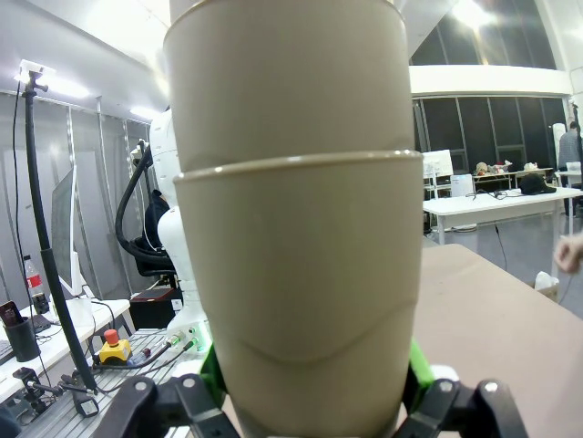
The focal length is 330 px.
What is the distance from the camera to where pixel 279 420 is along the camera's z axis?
0.271ft

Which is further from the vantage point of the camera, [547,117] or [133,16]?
[547,117]

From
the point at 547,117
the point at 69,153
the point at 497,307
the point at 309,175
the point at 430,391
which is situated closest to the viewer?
the point at 309,175

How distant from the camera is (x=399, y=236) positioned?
0.072 m

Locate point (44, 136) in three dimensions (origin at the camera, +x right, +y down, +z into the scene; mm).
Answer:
(-2994, -1145, 3046)

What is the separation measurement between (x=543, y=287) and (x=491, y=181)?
14.180ft

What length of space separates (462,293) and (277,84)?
0.671 meters

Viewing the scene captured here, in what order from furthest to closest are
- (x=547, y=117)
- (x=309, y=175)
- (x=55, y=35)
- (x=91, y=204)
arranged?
(x=547, y=117), (x=91, y=204), (x=55, y=35), (x=309, y=175)

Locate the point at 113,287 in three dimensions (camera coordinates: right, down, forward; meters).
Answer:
(-2.568, 0.832, 4.217)

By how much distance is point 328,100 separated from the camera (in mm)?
61

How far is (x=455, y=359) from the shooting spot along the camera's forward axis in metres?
0.395

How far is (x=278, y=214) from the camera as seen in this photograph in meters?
0.064

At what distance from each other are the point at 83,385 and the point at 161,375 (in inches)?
8.27

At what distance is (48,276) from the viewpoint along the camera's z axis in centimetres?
45.8

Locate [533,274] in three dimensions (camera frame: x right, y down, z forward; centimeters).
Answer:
(223.3, 40.0, 238.3)

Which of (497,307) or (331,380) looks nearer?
(331,380)

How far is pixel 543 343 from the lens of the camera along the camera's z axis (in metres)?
0.352

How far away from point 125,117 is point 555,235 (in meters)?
5.845

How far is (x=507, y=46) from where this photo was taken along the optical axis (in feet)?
14.810

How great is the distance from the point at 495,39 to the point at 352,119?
6912 mm

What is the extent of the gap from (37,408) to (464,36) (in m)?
6.872

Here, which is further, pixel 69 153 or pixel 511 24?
pixel 511 24

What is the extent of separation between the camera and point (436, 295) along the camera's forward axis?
62.8cm
